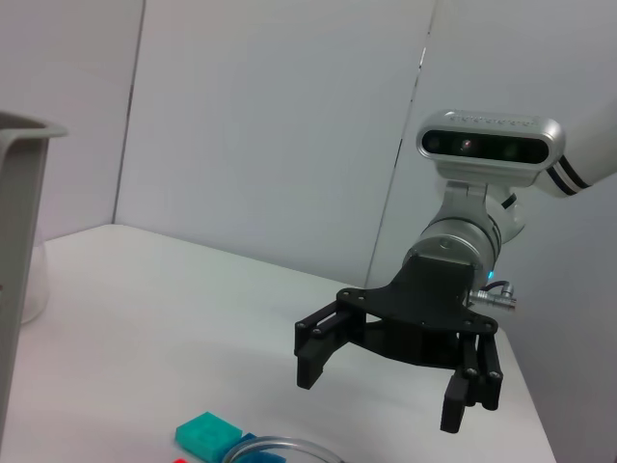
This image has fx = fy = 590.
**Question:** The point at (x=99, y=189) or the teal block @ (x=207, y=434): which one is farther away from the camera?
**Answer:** The point at (x=99, y=189).

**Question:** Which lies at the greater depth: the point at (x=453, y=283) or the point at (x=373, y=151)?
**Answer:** The point at (x=373, y=151).

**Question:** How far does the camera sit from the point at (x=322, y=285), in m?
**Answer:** Around 0.804 m.

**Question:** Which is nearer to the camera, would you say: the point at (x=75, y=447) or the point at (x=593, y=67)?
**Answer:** The point at (x=75, y=447).

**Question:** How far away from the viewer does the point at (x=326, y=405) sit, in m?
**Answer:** Around 0.480 m.

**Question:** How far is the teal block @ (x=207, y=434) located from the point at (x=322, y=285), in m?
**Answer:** Around 0.434 m.

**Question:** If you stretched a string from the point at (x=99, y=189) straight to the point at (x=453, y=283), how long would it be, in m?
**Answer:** Around 0.600 m.

